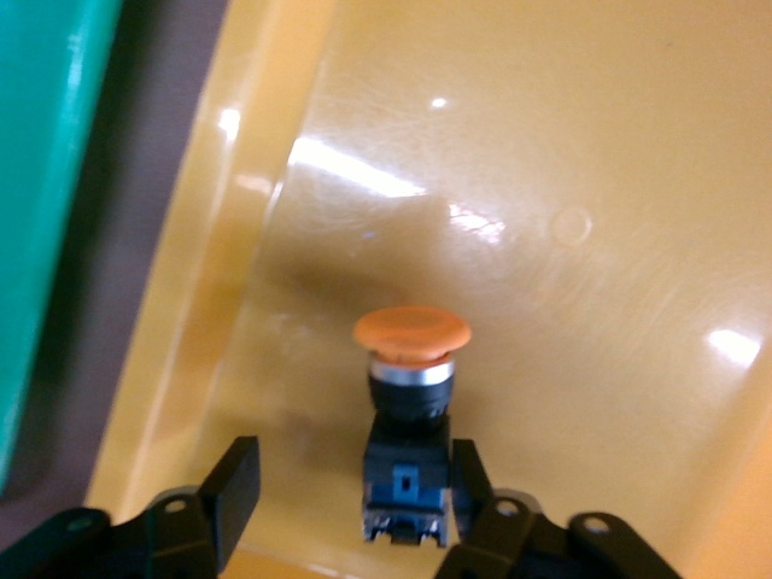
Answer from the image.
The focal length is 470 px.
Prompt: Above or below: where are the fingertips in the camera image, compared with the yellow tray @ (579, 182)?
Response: The fingertips appear below the yellow tray @ (579, 182) in the camera image.

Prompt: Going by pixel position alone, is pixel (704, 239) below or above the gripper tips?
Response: Pixel (704, 239) appears above the gripper tips in the photo.

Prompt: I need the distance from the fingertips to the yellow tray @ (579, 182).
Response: Around 0.129 metres to the yellow tray @ (579, 182).

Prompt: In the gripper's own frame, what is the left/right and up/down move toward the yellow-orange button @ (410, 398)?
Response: Jog 0.018 metres to the right and 0.026 metres up.

